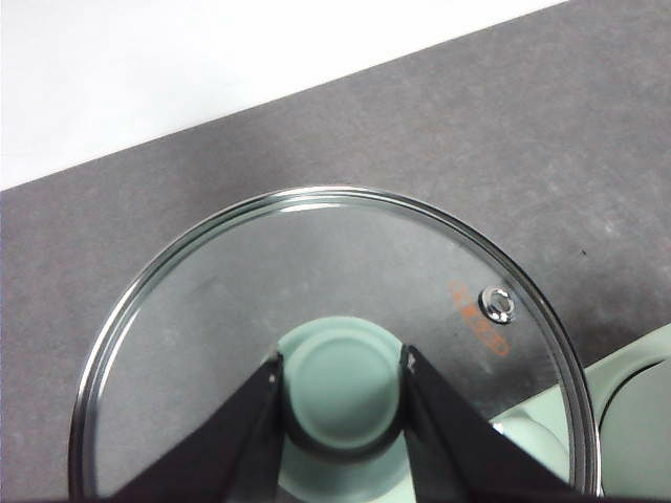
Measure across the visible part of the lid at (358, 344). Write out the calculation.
True size ≈ 15.2 cm
Endpoints: (95, 344), (568, 344)
Size in the image = 568 - 95 = 473 px
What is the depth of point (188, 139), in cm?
48.7
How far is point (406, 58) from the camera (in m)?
0.551
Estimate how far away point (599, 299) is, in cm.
41.7
